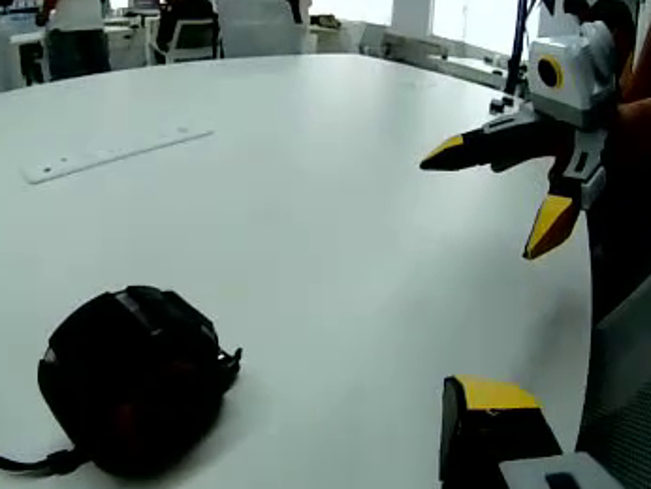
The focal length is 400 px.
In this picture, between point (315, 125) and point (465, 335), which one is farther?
point (315, 125)

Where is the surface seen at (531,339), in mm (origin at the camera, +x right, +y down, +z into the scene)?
(178, 83, 299)

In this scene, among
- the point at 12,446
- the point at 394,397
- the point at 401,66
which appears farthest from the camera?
the point at 401,66

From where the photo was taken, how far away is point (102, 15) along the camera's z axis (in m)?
2.259

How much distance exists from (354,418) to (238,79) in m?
0.929

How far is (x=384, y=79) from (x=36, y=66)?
117.14 inches

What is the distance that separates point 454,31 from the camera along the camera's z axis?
4889 mm

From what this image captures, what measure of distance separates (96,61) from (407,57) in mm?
3991

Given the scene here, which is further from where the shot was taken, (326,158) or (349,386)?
(326,158)

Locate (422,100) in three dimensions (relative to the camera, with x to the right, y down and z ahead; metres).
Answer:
(0.283, -0.381, 1.034)

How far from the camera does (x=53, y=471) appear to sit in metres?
0.145

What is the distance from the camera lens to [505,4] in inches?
171.27

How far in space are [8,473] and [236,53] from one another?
156.1 centimetres

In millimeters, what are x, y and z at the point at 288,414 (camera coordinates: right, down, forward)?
(-17, 99, 217)

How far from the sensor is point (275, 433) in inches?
8.06

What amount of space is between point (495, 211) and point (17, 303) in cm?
52.7

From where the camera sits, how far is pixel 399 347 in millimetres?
277

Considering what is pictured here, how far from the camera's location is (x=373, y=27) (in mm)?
5170

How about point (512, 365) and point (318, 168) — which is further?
point (318, 168)

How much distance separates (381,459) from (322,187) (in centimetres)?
33.2

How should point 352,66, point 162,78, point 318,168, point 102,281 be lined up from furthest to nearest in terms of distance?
point 352,66 > point 162,78 > point 318,168 > point 102,281

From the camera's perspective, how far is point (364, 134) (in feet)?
2.204

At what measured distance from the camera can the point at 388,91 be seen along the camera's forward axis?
41.79 inches
